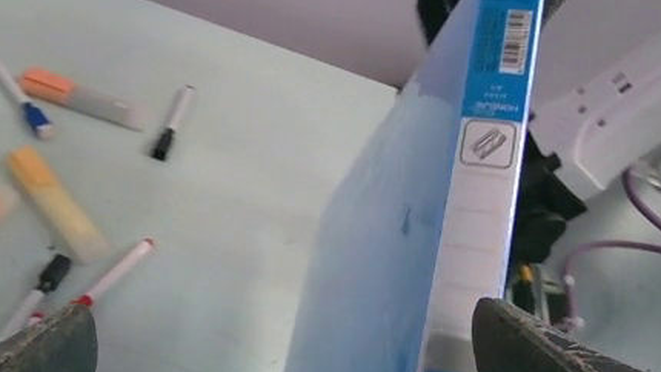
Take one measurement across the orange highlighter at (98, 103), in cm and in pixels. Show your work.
Physical size: about 11.1 cm
Edge pixels: (20, 77), (142, 118)
Size in the image = sqrt((142 - 20)^2 + (118 - 77)^2) = 129 px
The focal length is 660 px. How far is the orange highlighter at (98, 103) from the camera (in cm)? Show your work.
Distance from the camera = focal length * physical size / size in the image = 660 * 11.1 / 129 = 56.8 cm
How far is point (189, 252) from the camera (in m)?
0.519
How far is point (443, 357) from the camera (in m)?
0.155
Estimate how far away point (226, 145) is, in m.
0.614
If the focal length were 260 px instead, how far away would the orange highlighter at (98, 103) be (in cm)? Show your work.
Distance from the camera = focal length * physical size / size in the image = 260 * 11.1 / 129 = 22.4 cm
